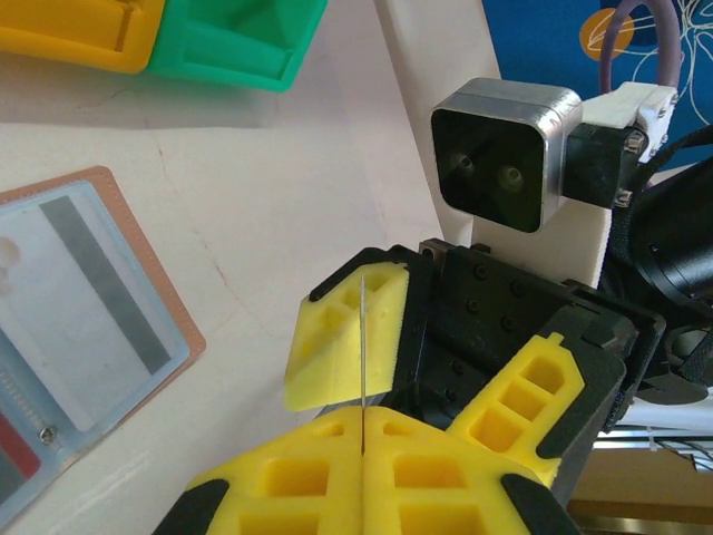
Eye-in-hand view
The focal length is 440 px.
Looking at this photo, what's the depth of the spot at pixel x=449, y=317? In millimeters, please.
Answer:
184 mm.
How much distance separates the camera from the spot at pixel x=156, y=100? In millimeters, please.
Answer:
244 mm.
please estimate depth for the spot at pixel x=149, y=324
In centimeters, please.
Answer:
20.3 cm.
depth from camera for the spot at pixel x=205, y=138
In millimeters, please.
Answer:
270 mm.
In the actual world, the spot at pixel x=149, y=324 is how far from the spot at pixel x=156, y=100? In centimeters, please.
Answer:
12.8 cm.
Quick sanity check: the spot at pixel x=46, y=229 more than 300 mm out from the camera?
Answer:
No.
